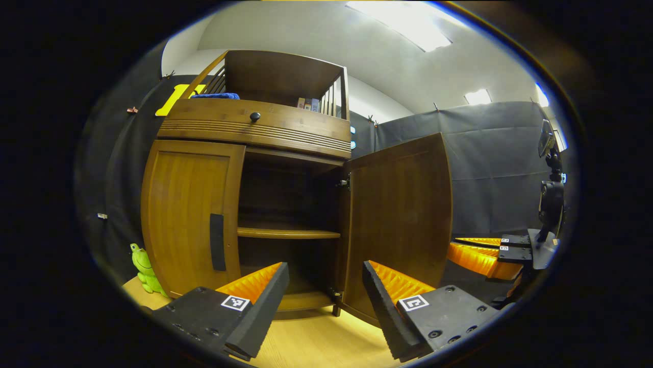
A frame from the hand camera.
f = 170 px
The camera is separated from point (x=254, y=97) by 74.9cm.
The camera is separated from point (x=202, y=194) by 30.2cm.
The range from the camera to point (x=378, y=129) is 143.5cm.
